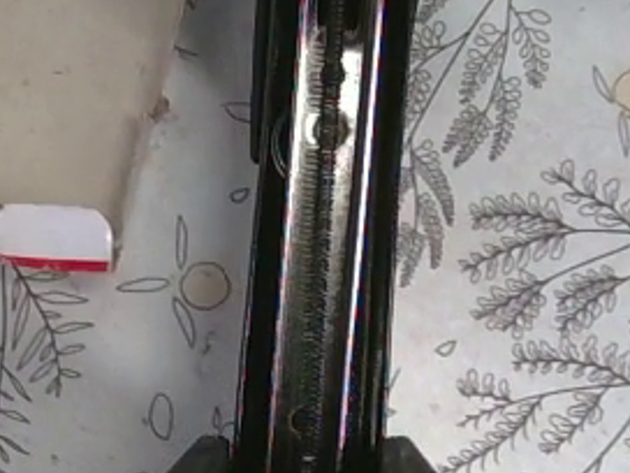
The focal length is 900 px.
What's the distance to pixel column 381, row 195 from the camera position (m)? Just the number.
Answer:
0.143
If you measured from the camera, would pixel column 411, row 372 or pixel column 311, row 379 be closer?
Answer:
pixel column 311, row 379
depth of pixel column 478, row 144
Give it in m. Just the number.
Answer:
0.185
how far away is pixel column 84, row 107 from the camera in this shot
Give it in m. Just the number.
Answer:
0.171
